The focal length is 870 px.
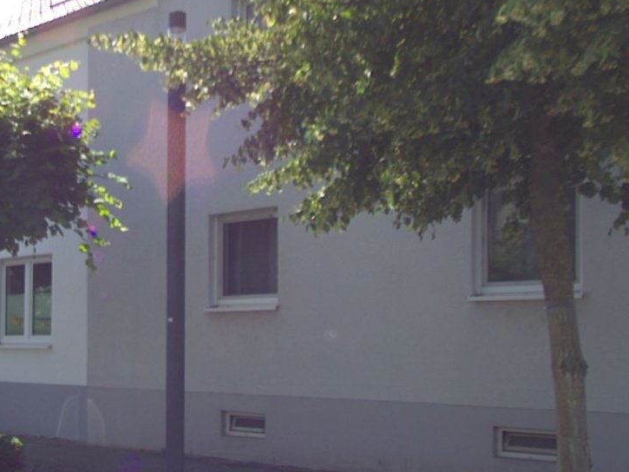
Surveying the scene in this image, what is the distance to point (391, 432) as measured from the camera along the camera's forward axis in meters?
10.1

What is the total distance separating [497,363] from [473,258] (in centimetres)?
111

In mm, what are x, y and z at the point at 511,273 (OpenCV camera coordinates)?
(2061, 426, 10213)

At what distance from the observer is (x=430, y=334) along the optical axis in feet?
32.8

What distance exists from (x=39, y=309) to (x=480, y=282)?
708 centimetres

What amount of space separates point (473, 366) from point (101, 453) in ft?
16.0

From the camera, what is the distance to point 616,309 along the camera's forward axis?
9.20 meters

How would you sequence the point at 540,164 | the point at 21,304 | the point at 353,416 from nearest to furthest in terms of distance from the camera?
the point at 540,164 < the point at 353,416 < the point at 21,304

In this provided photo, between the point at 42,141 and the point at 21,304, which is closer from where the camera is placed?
the point at 42,141

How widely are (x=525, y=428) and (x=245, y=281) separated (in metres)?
4.01

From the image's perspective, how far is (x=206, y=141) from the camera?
11712 millimetres

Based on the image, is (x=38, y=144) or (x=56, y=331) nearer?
(x=38, y=144)

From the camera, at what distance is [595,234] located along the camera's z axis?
9379 mm

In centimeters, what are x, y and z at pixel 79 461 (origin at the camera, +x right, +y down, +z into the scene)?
(-290, 274, 1040)

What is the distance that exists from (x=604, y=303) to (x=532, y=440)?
152 centimetres

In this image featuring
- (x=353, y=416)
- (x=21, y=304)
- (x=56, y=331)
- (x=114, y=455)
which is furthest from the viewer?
(x=21, y=304)

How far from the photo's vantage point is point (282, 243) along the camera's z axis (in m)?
11.8

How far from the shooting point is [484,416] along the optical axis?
9.67 m

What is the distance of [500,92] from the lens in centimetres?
498

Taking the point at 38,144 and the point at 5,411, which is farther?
the point at 5,411

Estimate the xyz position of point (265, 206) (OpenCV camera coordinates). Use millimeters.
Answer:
(-629, -370, 11173)

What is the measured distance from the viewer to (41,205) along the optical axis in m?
8.63

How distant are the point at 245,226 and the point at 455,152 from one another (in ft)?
21.6
